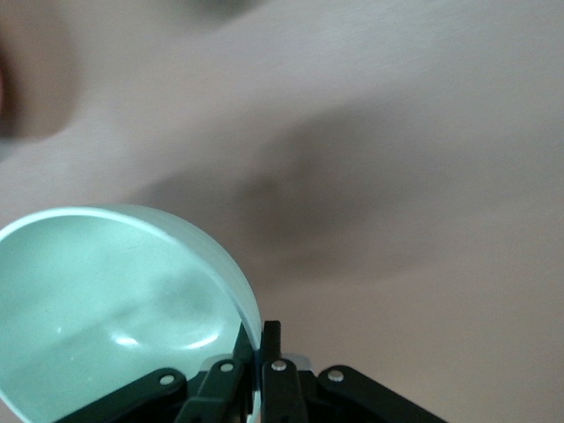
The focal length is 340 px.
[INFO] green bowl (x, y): (115,300)
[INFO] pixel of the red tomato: Not visible
